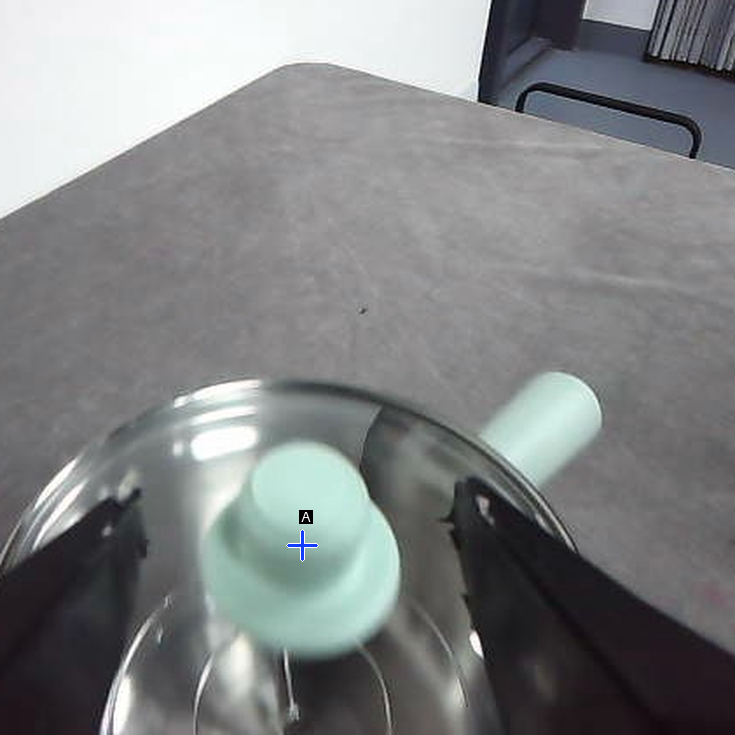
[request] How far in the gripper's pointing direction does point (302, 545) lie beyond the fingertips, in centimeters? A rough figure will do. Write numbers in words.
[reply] four centimetres
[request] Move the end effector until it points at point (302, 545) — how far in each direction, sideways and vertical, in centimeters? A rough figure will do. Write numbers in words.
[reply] zero centimetres left / four centimetres down
